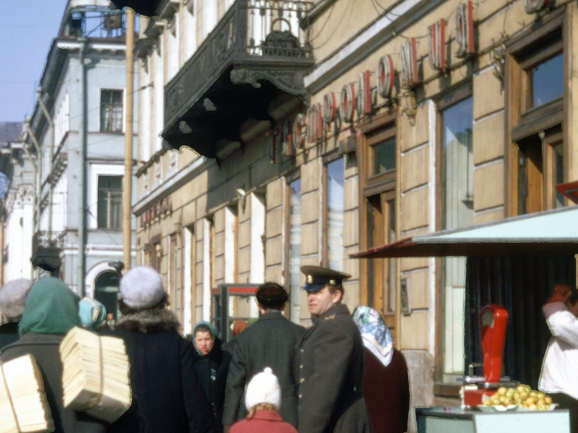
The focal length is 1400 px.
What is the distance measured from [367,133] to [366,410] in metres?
10.3

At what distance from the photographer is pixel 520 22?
13.1 m

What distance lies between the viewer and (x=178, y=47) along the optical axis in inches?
1286

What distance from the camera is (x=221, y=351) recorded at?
13104 millimetres

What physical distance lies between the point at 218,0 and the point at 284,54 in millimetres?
7343

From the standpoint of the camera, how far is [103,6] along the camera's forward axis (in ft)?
166

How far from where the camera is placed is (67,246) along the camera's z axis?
5872 cm

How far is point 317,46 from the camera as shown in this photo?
2053cm

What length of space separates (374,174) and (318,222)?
2231 millimetres

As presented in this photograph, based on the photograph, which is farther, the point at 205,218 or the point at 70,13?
the point at 70,13

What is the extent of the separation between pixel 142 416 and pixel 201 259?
21834 mm

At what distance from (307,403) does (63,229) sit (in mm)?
52633

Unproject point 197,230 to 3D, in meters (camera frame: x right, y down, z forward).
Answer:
(-1.96, 0.29, 29.96)

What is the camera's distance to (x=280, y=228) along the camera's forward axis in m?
22.3

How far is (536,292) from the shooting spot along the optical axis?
10.7 metres

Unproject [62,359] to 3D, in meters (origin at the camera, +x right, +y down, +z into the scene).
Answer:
(-0.87, 0.55, 5.37)

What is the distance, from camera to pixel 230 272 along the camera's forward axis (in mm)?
26425

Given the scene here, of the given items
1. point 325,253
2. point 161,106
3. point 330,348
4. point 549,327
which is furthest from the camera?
point 161,106

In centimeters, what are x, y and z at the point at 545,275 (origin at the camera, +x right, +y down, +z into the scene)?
(195, 45, 1080)

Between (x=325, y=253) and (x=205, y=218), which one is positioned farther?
(x=205, y=218)

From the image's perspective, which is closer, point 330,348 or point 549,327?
point 330,348

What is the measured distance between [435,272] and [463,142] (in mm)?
1464

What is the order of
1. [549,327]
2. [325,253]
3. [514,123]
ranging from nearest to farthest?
1. [549,327]
2. [514,123]
3. [325,253]
